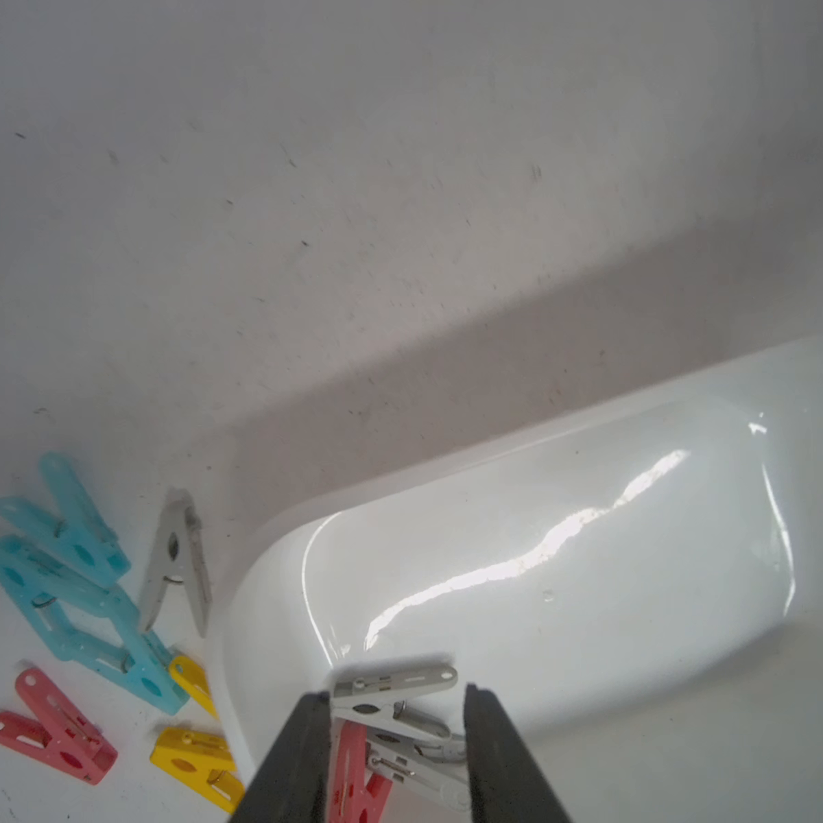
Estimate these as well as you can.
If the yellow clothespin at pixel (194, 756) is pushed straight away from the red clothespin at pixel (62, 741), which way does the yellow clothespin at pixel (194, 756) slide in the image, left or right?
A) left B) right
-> B
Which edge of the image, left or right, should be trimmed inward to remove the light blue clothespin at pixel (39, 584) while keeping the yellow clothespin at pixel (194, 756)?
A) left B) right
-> A
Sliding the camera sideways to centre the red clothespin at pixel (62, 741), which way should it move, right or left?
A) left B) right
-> A
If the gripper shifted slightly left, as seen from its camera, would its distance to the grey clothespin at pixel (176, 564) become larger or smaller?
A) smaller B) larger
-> A
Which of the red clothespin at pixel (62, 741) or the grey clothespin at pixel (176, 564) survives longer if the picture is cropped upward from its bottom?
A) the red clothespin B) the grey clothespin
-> B
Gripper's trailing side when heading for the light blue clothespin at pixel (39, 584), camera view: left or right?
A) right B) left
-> A
